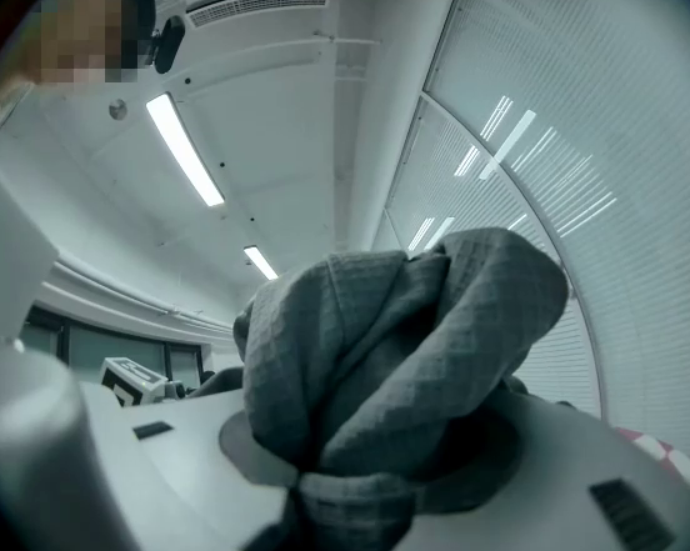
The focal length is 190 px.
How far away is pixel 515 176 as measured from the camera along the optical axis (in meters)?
0.499

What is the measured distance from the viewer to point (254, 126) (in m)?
1.604

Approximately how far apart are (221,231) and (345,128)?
2416 mm

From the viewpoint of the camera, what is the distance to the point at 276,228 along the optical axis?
3.208 meters

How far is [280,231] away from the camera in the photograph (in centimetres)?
331.9

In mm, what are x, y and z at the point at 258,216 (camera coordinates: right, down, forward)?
(-1393, -936, 2845)

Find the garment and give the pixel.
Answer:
[385, 364]

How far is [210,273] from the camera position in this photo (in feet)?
11.668

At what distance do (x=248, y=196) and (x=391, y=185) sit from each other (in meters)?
2.020

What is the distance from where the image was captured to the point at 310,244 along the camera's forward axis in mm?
3943

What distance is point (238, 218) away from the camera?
8.754 ft

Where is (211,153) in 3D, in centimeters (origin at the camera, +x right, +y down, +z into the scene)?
(-151.7, -136.9, 169.9)

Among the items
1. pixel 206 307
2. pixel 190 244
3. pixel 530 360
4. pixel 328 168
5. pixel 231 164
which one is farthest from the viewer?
pixel 206 307

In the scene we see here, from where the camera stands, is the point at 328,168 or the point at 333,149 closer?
the point at 333,149

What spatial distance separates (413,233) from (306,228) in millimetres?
2428

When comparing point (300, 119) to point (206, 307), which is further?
point (206, 307)

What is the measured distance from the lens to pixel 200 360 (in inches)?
119.59
